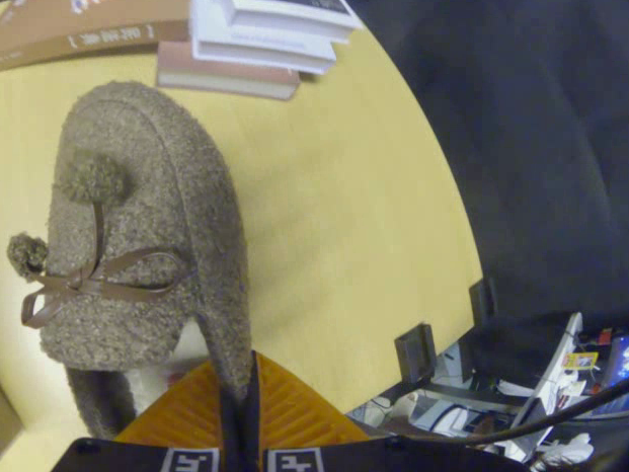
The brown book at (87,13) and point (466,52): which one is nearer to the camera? the brown book at (87,13)
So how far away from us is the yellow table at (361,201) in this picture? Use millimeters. 405 mm
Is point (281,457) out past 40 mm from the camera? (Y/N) Y
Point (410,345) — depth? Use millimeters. 391 mm
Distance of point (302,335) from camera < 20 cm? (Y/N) N
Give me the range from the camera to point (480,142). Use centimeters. 85.8 cm
